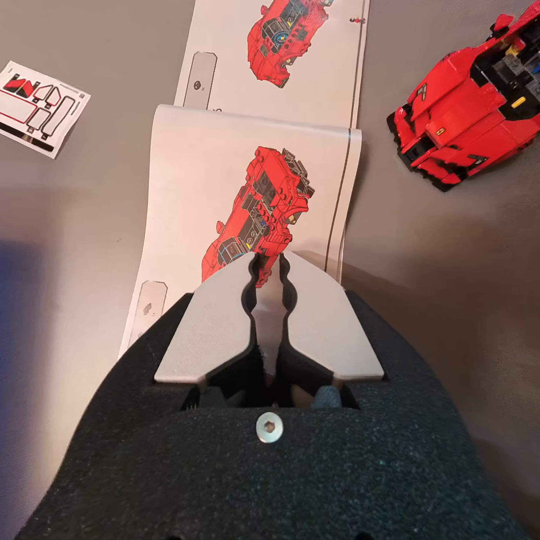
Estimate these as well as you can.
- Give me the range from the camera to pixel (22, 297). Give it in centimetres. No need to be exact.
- Its depth is about 15cm.
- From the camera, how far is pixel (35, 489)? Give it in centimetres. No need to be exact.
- Roughly 14cm from the viewpoint.
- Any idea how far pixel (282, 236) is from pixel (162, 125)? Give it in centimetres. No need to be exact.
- roughly 11cm
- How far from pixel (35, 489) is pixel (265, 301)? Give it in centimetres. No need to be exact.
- My estimate is 18cm.
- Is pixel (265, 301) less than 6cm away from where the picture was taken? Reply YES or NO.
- NO
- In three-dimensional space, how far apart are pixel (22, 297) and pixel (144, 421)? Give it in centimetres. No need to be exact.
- Roughly 16cm.
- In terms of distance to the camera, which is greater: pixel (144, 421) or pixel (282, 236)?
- I'd go with pixel (282, 236).
